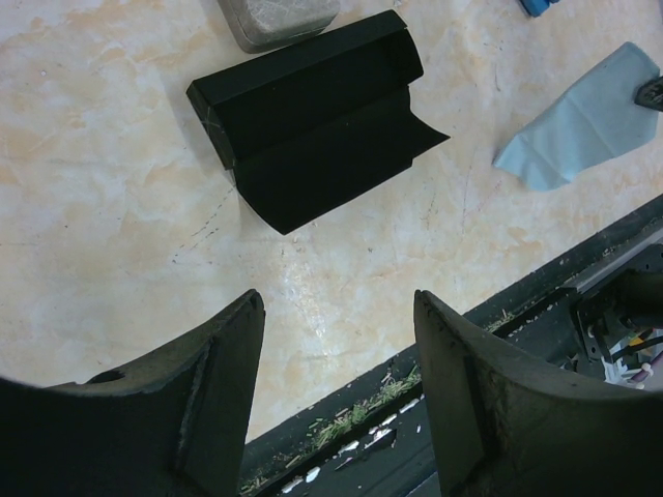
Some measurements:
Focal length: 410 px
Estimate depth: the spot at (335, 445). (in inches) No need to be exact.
12 in
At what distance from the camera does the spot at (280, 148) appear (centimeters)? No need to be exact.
26 cm
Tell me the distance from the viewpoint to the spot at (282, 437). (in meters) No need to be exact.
0.28 m
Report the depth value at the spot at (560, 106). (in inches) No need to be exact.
13 in
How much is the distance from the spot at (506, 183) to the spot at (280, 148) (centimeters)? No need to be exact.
23 cm
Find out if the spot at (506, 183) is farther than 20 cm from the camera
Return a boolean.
true
